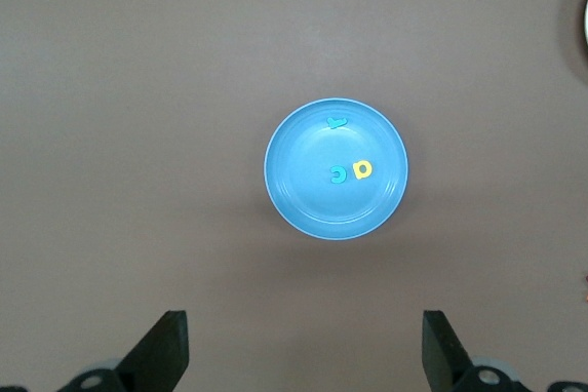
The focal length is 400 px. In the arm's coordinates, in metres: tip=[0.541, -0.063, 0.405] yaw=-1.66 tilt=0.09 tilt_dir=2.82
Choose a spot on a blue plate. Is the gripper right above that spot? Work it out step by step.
Blue plate: pixel (336, 161)
Where the gripper would land: (330, 163)
Offset right in the picture ≈ 0.009 m
Offset up in the picture ≈ 0.003 m
Picture right, in the arm's axes = (cos(yaw), sin(yaw)) = (cos(-1.66), sin(-1.66)) = (-0.089, -0.996)
Picture up, in the arm's axes = (-sin(yaw), cos(yaw)) = (0.996, -0.089)
Move = offset right · picture right + offset up · picture up = 0.009 · (-0.089, -0.996) + 0.003 · (0.996, -0.089) = (0.002, -0.009) m
Goal = tip + move = (0.541, -0.063) + (0.002, -0.009) = (0.543, -0.072) m
Distance to move = √(0.002² + (-0.009)²) = 0.009 m
Lined up (within 0.02 m)? 0.009 < 0.02, so yes
